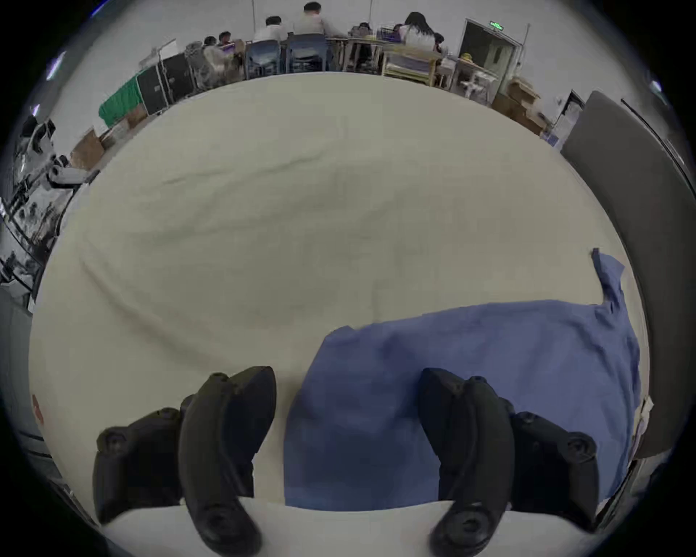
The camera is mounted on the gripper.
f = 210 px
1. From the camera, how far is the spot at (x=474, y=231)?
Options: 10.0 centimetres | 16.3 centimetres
16.3 centimetres
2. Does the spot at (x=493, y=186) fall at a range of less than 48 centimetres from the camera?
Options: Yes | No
Yes
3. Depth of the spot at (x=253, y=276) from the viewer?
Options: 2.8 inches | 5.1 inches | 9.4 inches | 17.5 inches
5.1 inches
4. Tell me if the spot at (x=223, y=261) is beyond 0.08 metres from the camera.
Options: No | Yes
Yes
